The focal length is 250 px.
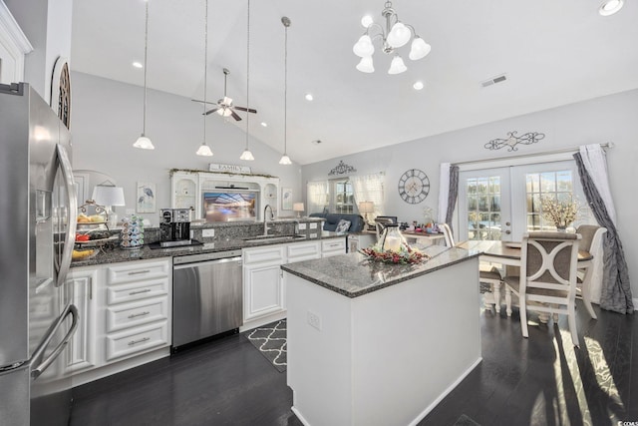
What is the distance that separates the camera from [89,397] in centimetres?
177

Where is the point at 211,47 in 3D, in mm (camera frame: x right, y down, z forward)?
(-1917, -2960, 4527)

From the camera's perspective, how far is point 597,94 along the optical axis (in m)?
3.32

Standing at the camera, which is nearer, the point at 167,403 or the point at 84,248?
the point at 167,403

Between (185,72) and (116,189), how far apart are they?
333cm

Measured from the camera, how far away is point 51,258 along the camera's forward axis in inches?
41.6

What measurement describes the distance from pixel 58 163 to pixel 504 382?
3.01 metres

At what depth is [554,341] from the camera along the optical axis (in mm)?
2412

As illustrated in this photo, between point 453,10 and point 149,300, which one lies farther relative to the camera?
point 453,10

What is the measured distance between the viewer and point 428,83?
3854 mm

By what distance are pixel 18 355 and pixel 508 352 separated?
3117 mm

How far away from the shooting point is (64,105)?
2088mm

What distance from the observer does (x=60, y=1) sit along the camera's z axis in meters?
1.85

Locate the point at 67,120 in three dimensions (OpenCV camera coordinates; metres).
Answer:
(-2.16, -0.80, 2.18)

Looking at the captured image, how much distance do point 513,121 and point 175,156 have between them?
280 inches

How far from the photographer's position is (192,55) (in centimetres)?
479

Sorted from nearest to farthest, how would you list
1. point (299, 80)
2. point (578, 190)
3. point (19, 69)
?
1. point (19, 69)
2. point (578, 190)
3. point (299, 80)

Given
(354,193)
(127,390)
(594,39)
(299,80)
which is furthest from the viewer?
(354,193)

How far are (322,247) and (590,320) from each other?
3116 millimetres

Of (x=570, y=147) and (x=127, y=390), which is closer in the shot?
(x=127, y=390)

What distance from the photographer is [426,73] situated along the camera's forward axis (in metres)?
3.68

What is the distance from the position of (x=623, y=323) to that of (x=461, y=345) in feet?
7.99

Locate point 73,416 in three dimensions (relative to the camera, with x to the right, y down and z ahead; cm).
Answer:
(-156, 129, 161)
